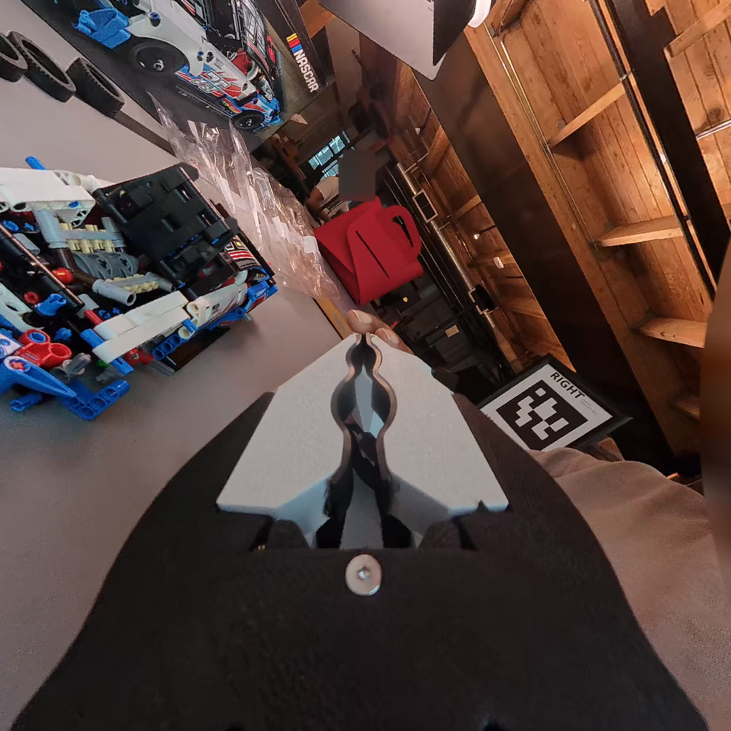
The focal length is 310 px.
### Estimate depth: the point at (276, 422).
around 8.5 cm

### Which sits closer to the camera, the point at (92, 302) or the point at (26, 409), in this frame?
the point at (26, 409)

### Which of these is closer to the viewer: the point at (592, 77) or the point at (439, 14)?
the point at (439, 14)

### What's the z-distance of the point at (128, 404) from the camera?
around 16.6 cm

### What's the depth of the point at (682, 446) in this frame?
around 409.1 cm

